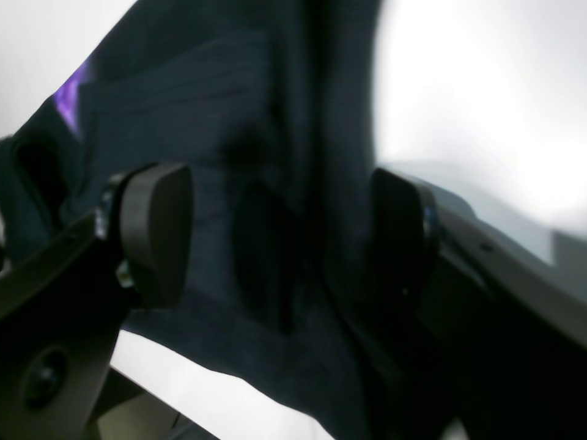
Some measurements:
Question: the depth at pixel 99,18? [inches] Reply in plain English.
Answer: Pixel 99,18 lies at roughly 8 inches from the camera.

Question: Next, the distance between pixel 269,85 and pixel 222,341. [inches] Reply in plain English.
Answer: The direct distance between pixel 269,85 and pixel 222,341 works out to 5 inches.

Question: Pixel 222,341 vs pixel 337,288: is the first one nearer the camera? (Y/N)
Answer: N

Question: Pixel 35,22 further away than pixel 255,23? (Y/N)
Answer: Y

